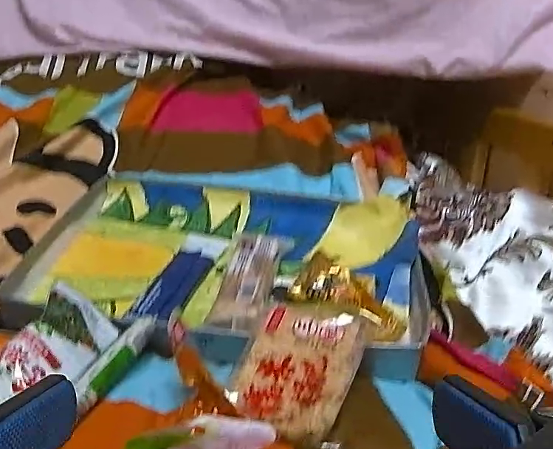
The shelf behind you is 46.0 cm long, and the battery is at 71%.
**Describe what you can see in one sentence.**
Several colourful packets lie in and around a shallow open box with a bright picture inside it, all on a boldly patterned cloth.

**Is the spot at column 203, row 446 nearer than 10 cm to the camera or not? Return a boolean.**
False

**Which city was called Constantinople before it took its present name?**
Istanbul

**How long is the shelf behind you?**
The shelf behind me is 46.0 cm long.

**Work out how far pixel column 283, row 280 is from the camera's viewpoint. (in centimetres)**
51.7

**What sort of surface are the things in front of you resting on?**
A colourful patterned cloth

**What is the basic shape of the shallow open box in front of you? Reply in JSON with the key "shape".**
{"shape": "rectangular"}

